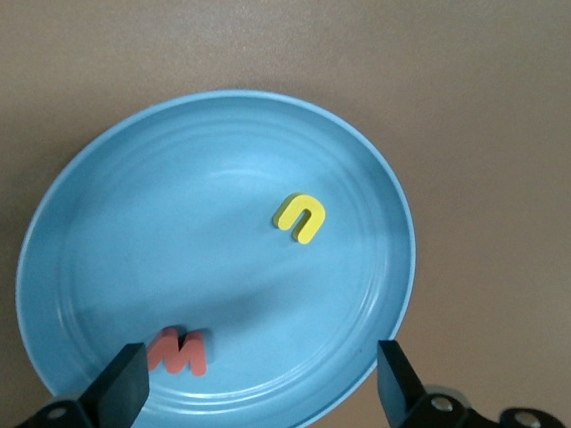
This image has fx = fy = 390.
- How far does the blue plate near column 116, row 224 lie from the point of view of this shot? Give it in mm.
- 188 millimetres
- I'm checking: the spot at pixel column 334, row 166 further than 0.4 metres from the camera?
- No
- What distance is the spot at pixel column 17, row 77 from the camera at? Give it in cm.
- 16.4 centimetres
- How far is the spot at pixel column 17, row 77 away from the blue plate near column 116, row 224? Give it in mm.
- 75 millimetres
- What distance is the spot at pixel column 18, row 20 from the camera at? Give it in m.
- 0.159 metres
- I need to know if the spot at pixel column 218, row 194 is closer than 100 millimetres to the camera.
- No
